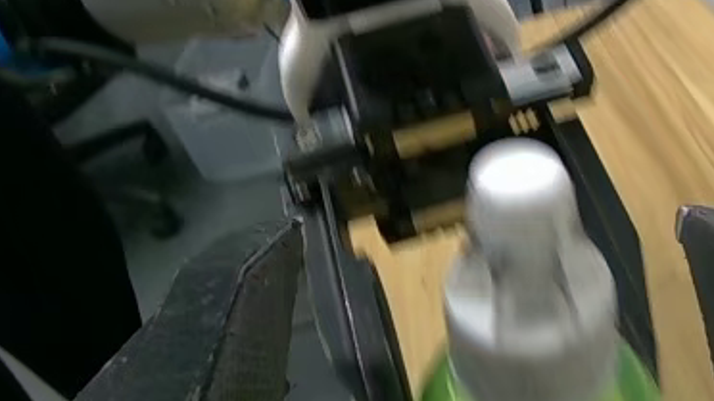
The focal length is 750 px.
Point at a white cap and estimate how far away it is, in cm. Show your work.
Pixel: (534, 340)
Edge pixels: (446, 289), (610, 276)
Apparent span = sqrt((610 - 446)^2 + (289 - 276)^2) = 165 px
Real span: about 2.4 cm
Depth = focal length * real span / apparent span = 750 * 2.4 / 165 = 10.9 cm
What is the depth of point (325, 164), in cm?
17.4
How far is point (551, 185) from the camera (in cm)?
9.7
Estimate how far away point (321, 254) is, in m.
0.171
